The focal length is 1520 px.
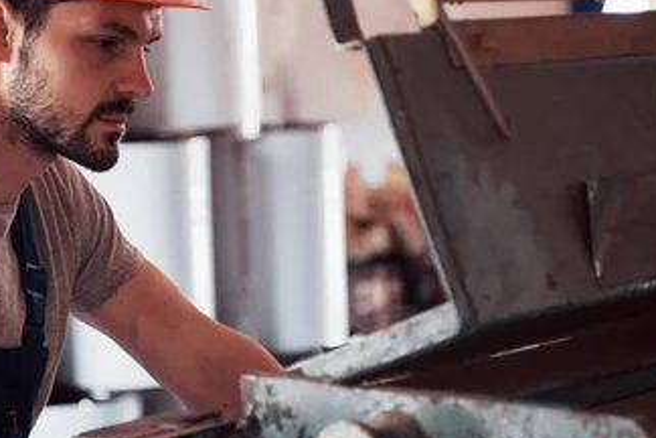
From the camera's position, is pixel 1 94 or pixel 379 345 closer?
pixel 379 345

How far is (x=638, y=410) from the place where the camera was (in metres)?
1.27

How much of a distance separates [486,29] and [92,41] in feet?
2.00

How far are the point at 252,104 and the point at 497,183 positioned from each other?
198 centimetres

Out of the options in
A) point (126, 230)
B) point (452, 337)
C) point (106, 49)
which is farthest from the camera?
point (126, 230)

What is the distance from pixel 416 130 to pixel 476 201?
71mm

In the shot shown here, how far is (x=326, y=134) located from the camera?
3204mm

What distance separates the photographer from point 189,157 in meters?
2.82

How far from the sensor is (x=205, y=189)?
2.87m

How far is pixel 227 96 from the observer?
302 cm

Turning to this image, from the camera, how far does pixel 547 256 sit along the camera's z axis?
1174mm

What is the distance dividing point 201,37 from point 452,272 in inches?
76.1

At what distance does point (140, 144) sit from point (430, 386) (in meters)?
1.63

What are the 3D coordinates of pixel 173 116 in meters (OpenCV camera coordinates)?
(-0.30, -0.20, 2.96)

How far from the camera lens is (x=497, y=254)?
3.74 ft

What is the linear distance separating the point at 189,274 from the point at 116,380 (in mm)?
245

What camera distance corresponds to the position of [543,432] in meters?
1.03

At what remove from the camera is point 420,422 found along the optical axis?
1.08 meters

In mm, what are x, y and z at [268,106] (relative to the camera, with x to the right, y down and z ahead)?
(-235, -442, 5980)

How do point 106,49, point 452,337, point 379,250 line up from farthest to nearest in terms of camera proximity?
point 379,250
point 106,49
point 452,337

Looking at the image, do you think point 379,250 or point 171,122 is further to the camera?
point 379,250

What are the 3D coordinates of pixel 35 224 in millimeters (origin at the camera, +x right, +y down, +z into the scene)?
(-353, 6, 1819)

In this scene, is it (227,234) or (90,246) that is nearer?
(90,246)
